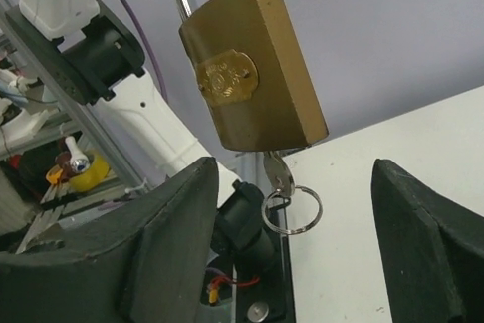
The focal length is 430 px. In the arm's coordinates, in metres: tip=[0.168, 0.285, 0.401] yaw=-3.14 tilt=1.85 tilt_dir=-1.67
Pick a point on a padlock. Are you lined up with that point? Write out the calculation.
Padlock: at (236, 33)
Going straight down, the gripper lands at: (293, 167)
Error right in the picture ~ 0.001 m
Error up in the picture ~ 0.004 m
Picture right, in the arm's axes = (cos(yaw), sin(yaw)) = (cos(-3.14), sin(-3.14)) = (-1.000, -0.002)
Picture up, in the arm's axes = (-sin(yaw), cos(yaw)) = (0.002, -1.000)
Move = error right * picture right + error up * picture up = 0.001 * (-1.000, -0.002) + 0.004 * (0.002, -1.000) = (-0.001, -0.004) m
Goal = tip + move = (0.168, 0.285) + (-0.001, -0.004) = (0.167, 0.281) m
Distance to move = sqrt((-0.001)**2 + (-0.004)**2) = 0.004 m
Lined up (within 0.02 m)? 0.004 < 0.02, so yes
